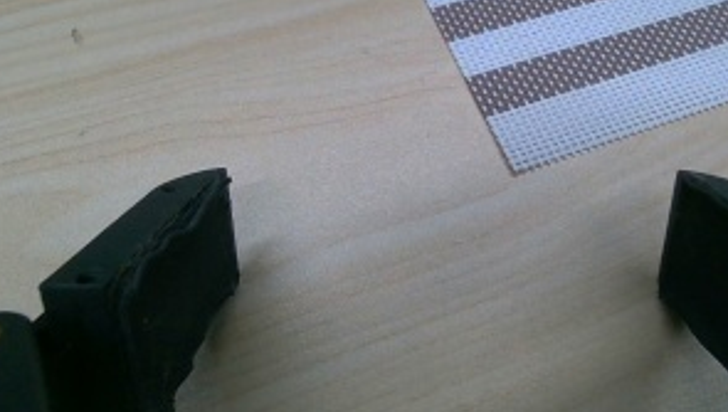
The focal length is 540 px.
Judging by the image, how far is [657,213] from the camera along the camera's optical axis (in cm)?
10.5

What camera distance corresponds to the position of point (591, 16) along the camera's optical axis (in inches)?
4.95

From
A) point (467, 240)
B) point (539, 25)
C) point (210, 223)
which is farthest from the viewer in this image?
point (539, 25)

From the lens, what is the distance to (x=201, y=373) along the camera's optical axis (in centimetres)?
9.8

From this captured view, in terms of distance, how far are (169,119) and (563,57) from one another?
9.1 centimetres

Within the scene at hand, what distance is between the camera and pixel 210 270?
0.082 meters

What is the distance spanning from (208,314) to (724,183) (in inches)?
3.14

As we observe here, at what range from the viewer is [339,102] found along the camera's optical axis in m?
0.120

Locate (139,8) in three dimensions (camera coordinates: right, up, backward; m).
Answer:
(-0.056, 0.050, -0.135)

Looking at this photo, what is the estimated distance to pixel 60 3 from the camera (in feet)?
0.450

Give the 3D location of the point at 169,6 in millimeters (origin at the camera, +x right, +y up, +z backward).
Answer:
(-49, 50, -135)

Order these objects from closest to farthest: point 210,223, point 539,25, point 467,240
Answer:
1. point 210,223
2. point 467,240
3. point 539,25

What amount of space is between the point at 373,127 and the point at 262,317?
0.046 metres

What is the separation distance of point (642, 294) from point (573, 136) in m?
0.035

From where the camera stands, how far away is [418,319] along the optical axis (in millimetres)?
99

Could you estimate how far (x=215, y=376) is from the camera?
0.321 ft

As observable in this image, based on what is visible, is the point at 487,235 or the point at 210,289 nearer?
the point at 210,289

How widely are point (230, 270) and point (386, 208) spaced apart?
0.105 feet

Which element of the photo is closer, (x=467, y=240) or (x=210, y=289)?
(x=210, y=289)

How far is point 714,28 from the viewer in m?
0.122

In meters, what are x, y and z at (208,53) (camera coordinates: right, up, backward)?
(-0.037, 0.037, -0.128)
